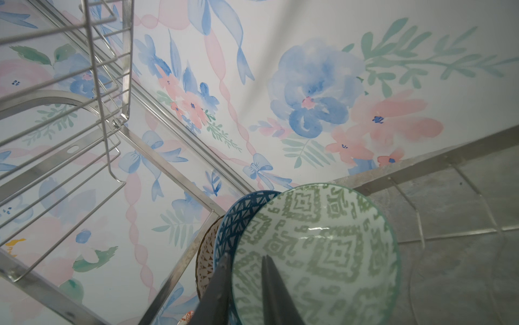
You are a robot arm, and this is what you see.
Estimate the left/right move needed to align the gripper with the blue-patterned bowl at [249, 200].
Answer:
0.5 cm right
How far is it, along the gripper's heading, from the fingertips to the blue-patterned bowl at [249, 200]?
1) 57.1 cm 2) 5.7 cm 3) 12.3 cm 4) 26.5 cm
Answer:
2) 5.7 cm
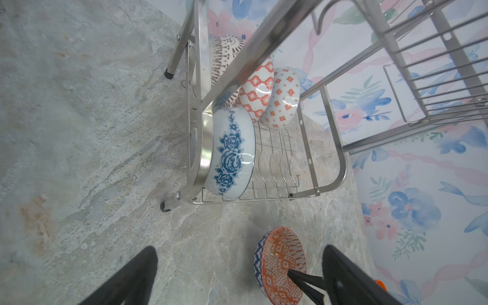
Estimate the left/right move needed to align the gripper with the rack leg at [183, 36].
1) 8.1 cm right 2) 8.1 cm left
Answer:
2) 8.1 cm left
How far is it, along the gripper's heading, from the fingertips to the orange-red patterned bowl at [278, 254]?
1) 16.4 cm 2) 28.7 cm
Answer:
1) 16.4 cm
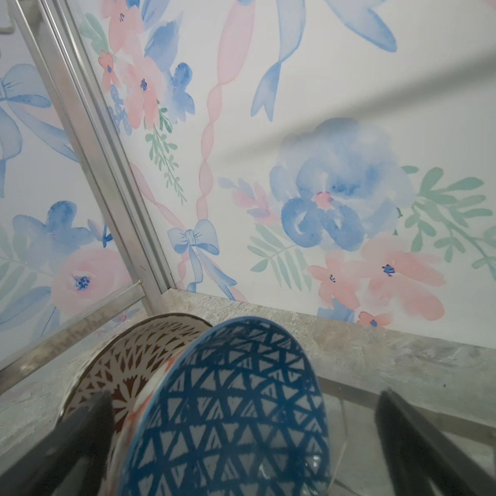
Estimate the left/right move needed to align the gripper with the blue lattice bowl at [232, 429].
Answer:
0.6 cm left
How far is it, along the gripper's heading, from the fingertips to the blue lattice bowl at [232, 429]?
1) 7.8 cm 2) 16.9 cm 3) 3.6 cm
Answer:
3) 3.6 cm
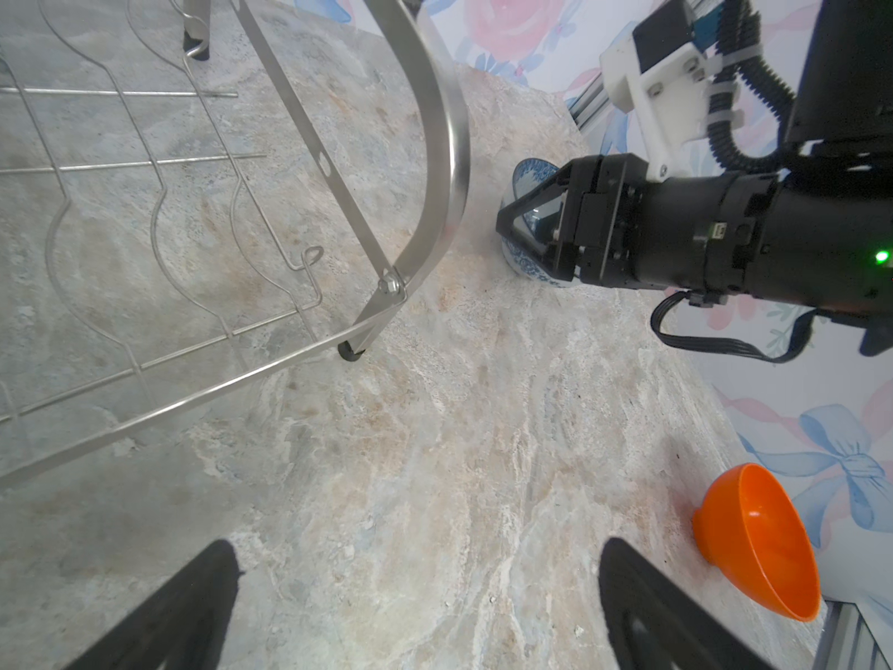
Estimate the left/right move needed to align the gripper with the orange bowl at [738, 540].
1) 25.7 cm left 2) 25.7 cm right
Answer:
2) 25.7 cm right
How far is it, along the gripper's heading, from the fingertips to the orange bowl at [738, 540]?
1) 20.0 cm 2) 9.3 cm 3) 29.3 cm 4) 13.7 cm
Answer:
4) 13.7 cm
